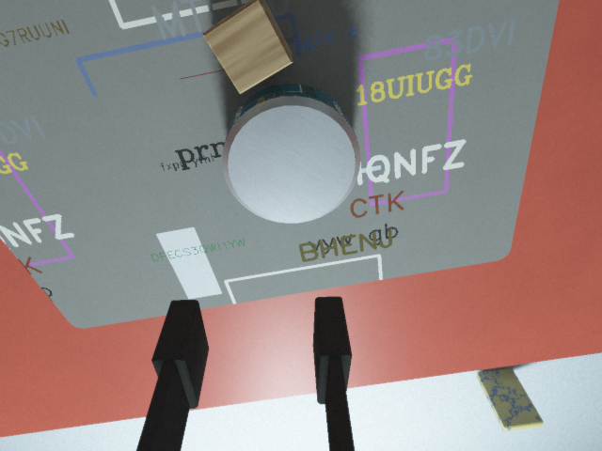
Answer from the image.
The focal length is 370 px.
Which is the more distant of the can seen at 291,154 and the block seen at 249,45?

can

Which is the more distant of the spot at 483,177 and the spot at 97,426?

spot at 97,426

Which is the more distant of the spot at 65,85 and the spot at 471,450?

spot at 471,450

